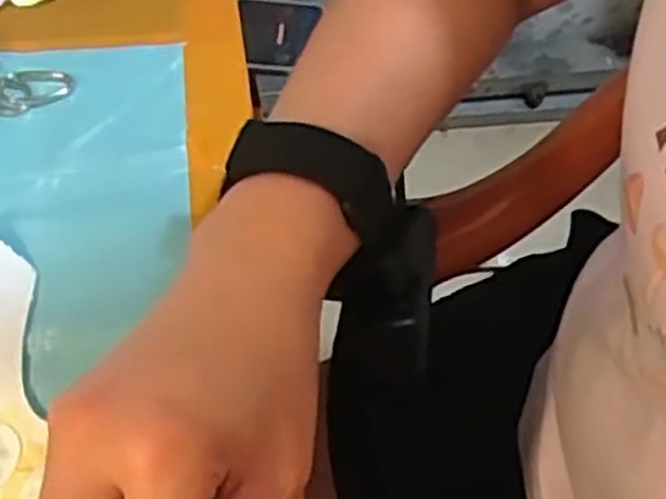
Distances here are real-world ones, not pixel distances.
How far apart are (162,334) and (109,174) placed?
13.7 cm

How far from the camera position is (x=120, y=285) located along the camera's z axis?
345mm

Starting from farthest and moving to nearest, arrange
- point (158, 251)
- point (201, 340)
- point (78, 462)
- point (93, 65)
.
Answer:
point (93, 65) > point (158, 251) > point (201, 340) > point (78, 462)

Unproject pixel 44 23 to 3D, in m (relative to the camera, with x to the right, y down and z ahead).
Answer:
(-0.145, -0.113, 0.430)

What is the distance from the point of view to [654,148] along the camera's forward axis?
0.266 m

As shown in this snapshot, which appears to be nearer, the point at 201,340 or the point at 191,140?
the point at 201,340

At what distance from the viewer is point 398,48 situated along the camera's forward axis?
33.2cm

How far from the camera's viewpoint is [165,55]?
42.2 cm

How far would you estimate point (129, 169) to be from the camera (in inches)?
14.88

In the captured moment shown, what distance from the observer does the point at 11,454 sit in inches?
11.72

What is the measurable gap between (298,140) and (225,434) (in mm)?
113

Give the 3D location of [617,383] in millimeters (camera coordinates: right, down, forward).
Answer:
(105, 50, 326)

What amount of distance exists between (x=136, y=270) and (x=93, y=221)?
0.104ft

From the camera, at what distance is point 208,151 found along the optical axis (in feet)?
1.262

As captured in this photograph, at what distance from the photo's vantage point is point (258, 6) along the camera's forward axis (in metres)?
0.706

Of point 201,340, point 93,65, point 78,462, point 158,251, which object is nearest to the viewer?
point 78,462

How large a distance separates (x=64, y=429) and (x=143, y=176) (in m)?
0.163

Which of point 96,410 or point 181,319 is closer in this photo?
point 96,410

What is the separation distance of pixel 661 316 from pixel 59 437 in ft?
0.591

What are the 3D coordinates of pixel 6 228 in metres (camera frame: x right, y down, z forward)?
(-0.136, -0.009, 0.357)

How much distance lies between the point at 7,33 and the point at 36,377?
0.196 m

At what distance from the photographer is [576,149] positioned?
46.6 centimetres

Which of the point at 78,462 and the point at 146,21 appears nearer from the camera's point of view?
the point at 78,462
